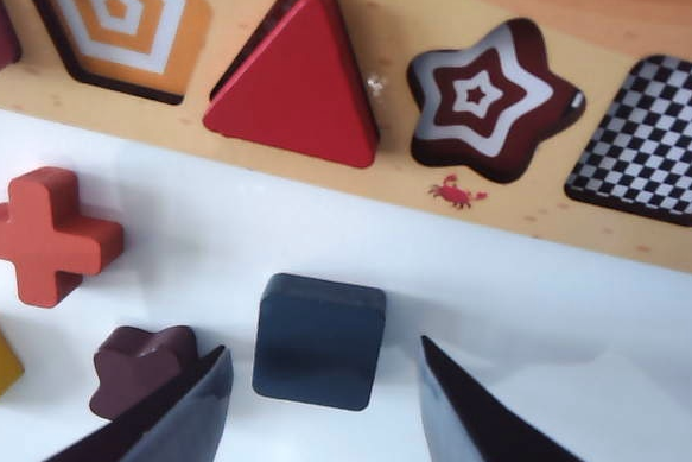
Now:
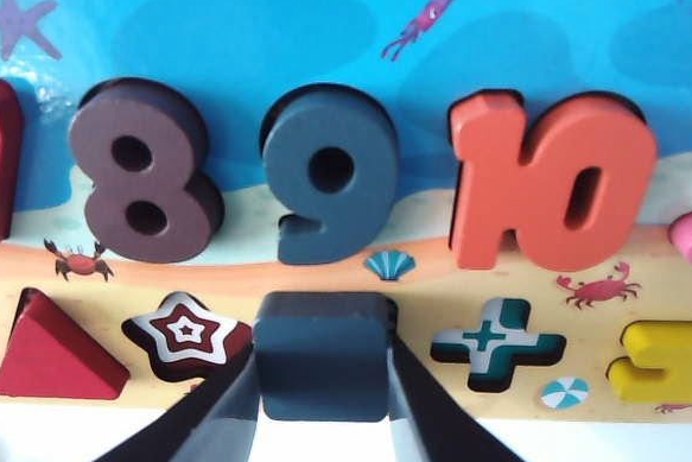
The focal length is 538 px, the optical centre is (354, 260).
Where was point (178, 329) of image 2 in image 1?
[466, 91]
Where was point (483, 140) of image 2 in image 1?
out of view
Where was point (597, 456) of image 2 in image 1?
out of view
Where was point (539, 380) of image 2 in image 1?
out of view
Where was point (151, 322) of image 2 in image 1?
[435, 71]
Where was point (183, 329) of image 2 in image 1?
[472, 92]
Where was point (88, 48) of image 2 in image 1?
out of view
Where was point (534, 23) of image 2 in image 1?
out of view
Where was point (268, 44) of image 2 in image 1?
out of view
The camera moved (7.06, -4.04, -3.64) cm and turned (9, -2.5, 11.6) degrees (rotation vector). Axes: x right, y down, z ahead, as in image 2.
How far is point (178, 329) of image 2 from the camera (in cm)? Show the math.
Match in image 1: (466, 91)
Lens distortion: small
Without the rotation = (466, 91) rotated by (-9, 2.5, -11.6) degrees = (459, 158)
Shift in x = 459 - 178 = 281 px
Pixels from centre = 459 - 354 = 105 px
Depth = (focal length × move right - pixels from centre × move ahead) / shift = (538 × 7.06 - 105 × (-3.64)) / 281 = (3798.28 - (-382.2)) / 281 = 4180.48 / 281 = 14.9 cm
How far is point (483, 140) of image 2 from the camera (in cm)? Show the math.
Match in image 1: out of view, so can't triangulate
Depth ≈ 10.4 cm
